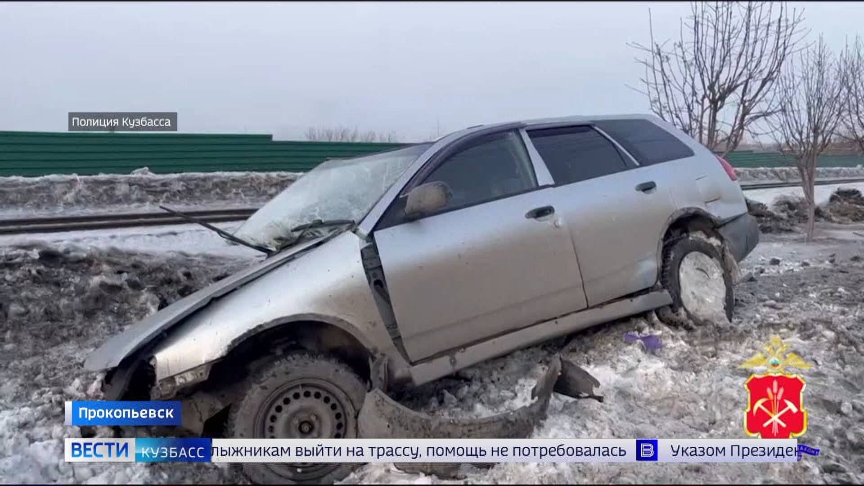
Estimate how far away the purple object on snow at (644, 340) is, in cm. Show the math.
Opposite edges: (624, 340), (662, 343)
True size ≈ 25.6 cm
Size in pixels = sqrt((662 - 624)^2 + (343 - 340)^2) = 38 px
Focal length ≈ 640 px
Distance = focal length * true size / size in pixels = 640 * 25.6 / 38 = 431.2 cm
